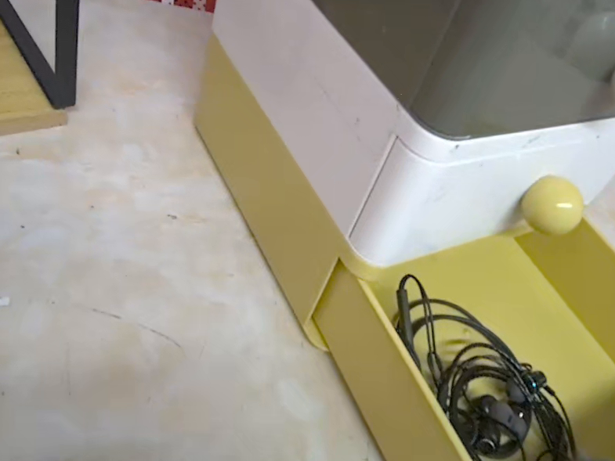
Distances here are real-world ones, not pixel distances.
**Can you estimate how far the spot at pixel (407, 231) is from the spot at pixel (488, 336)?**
Roughly 0.136 m.

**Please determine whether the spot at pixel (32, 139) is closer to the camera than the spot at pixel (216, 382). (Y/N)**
N.

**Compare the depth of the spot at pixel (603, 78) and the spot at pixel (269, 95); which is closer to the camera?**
The spot at pixel (603, 78).

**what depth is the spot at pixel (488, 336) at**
Roughly 0.332 m.

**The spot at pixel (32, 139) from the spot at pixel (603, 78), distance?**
Roughly 0.319 m.

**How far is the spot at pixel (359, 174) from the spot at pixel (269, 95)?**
Roughly 0.084 m.

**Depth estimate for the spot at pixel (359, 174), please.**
Roughly 0.232 m.

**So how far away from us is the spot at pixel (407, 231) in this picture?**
Roughly 0.232 m.

